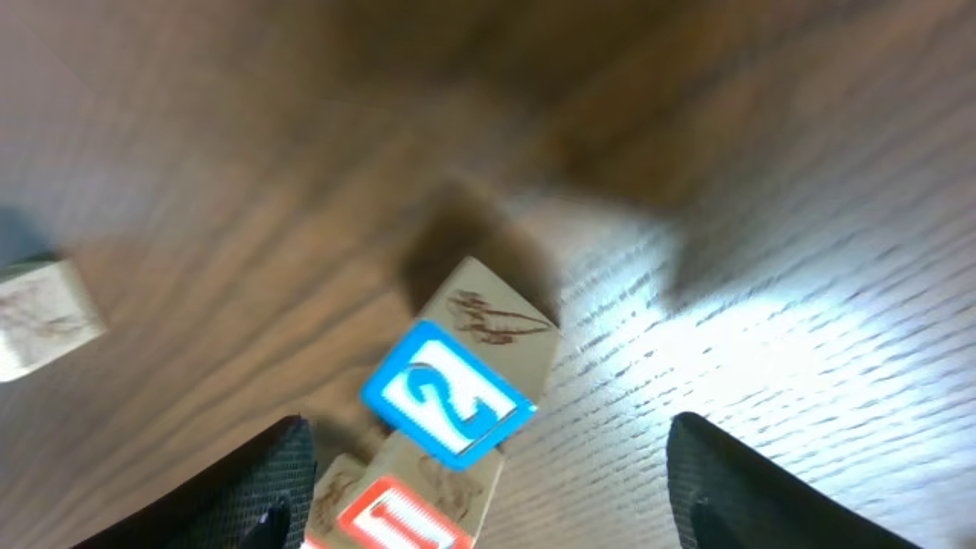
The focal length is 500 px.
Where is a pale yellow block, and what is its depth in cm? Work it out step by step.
Location: (476, 307)
Edge pixels: (444, 285), (551, 367)
Size in the image = √((551 − 444)² + (367 − 285)²) = 135 px
Physical size ≈ 3.0 cm
Distance = focal length × physical size ÷ size in the image = 500 × 3.0 ÷ 135 = 11.1 cm
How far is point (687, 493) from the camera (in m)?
0.083
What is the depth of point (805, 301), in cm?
10.1
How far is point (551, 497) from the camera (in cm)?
14.7
